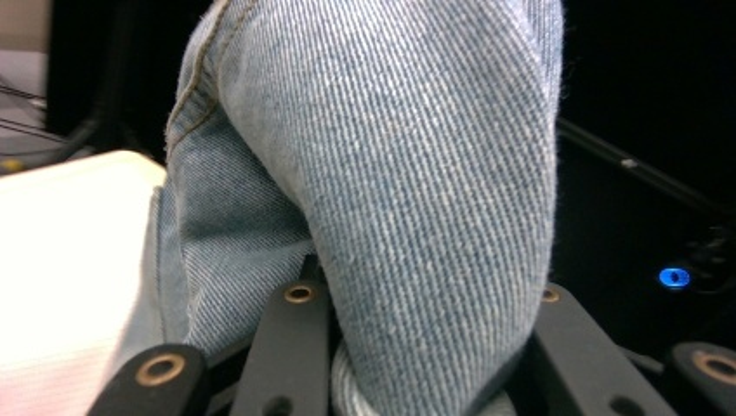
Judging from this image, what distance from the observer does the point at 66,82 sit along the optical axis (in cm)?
127.2

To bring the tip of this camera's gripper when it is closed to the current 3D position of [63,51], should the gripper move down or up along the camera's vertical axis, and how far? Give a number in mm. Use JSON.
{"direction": "up", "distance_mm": 518}

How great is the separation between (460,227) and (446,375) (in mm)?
25

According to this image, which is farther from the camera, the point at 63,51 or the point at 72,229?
the point at 63,51

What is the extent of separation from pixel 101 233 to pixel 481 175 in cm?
59.6

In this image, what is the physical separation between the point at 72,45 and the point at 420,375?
160.1 centimetres

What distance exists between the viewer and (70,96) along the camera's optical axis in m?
1.303

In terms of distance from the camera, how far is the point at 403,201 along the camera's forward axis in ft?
0.210

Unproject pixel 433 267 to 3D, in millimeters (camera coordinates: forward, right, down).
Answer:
(63, 11, 10)

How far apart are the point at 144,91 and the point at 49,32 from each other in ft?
0.968

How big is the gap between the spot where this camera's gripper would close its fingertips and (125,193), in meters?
0.626

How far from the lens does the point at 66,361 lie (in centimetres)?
37.6

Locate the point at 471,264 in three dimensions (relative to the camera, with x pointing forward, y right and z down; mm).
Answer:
(62, 17, 9)

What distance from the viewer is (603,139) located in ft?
2.510

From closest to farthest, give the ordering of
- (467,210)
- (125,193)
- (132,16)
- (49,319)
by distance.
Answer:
(467,210) < (49,319) < (125,193) < (132,16)

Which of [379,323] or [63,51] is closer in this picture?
[379,323]

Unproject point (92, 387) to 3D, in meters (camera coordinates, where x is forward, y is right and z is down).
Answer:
(0.369, -0.272, 0.177)

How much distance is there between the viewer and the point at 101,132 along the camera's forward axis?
129.7 centimetres

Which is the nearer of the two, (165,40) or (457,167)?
(457,167)

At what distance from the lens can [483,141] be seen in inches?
2.47

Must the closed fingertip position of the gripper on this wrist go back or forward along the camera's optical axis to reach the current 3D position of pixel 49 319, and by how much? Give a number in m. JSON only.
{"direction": "forward", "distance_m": 0.285}

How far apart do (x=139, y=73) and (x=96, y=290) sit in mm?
1065

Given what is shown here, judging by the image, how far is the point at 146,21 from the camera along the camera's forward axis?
1.183 metres

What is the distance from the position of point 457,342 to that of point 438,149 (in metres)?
0.033

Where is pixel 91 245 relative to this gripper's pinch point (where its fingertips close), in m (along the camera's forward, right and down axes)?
(0.380, -0.375, 0.041)

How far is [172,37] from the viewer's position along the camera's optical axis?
1179 millimetres

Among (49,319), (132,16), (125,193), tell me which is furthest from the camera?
(132,16)
